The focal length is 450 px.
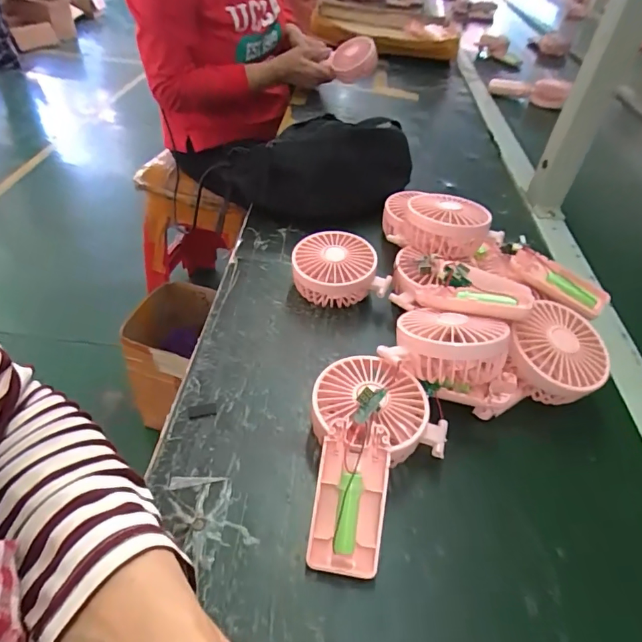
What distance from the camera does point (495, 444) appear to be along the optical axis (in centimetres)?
37.2

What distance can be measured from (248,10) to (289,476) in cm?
85.3

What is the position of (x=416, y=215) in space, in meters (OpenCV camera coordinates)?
(0.099, -0.110, 0.467)

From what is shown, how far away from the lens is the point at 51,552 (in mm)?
214

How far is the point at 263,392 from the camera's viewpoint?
393 millimetres

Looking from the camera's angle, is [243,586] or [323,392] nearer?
[243,586]

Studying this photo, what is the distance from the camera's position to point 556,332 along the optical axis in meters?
0.381

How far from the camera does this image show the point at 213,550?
299 millimetres

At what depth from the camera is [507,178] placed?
737mm

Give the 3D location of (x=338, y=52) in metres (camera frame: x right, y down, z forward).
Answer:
(0.035, -0.533, 0.890)

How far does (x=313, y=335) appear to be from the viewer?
1.487 ft

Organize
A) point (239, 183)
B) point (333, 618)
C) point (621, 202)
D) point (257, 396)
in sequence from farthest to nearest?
point (621, 202) > point (239, 183) > point (257, 396) > point (333, 618)

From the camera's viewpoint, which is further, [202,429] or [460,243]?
[460,243]

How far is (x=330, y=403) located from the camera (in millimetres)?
338

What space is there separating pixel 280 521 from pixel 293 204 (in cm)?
39.4

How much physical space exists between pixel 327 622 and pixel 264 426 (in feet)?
0.477

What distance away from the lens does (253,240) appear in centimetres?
54.6

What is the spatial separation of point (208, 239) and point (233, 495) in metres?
1.244

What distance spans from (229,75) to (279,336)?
65.2 cm

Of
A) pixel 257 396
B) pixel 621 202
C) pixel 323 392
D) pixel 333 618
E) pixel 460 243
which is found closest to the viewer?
pixel 333 618

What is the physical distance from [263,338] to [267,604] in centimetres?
22.7

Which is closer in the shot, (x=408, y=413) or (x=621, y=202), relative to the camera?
(x=408, y=413)

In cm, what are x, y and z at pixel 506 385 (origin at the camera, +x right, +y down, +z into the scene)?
(15.5, 5.4, 37.4)
